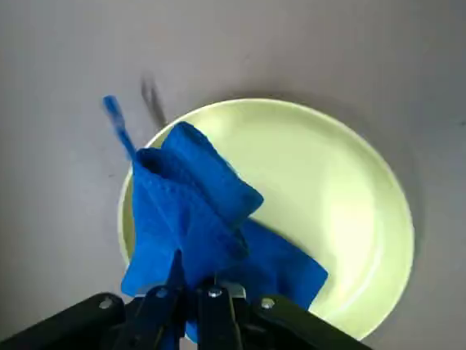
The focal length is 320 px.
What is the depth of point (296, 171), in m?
0.197
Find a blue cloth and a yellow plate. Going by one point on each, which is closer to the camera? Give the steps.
Blue cloth: pixel (192, 204), depth ~ 11.8 cm
Yellow plate: pixel (336, 202), depth ~ 19.7 cm
Depths: 11.8 < 19.7
Answer: blue cloth
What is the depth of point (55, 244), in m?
0.263
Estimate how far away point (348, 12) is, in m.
0.175
